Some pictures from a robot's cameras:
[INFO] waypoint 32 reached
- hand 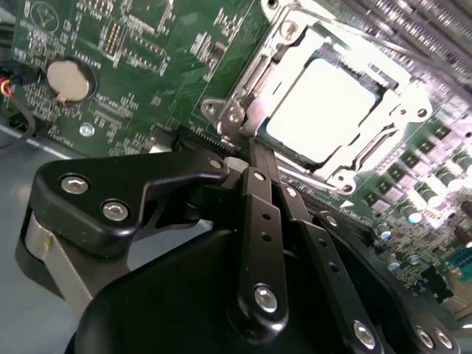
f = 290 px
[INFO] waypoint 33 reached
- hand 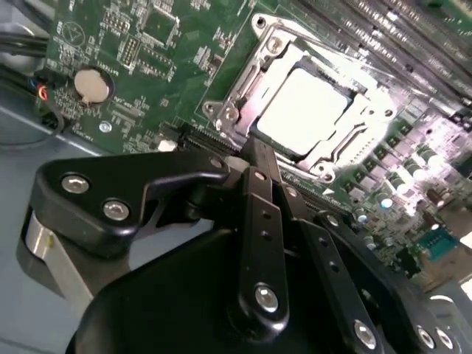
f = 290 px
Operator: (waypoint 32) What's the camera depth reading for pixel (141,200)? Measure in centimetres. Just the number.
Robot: 7.8
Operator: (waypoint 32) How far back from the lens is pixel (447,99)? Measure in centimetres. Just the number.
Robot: 14.6
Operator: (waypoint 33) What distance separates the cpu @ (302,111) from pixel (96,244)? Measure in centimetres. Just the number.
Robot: 13.7
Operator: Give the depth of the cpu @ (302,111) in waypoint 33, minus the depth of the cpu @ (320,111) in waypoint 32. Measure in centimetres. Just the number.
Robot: 2.8
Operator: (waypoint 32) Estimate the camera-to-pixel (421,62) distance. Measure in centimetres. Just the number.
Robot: 13.6
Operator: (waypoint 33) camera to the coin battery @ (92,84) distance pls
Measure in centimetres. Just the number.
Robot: 16.9
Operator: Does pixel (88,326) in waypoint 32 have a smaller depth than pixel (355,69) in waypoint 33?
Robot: Yes.
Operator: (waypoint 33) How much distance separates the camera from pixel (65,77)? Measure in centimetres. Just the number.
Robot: 17.2
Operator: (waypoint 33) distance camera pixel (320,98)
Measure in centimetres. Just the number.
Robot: 16.7
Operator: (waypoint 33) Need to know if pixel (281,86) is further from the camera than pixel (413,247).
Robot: No.
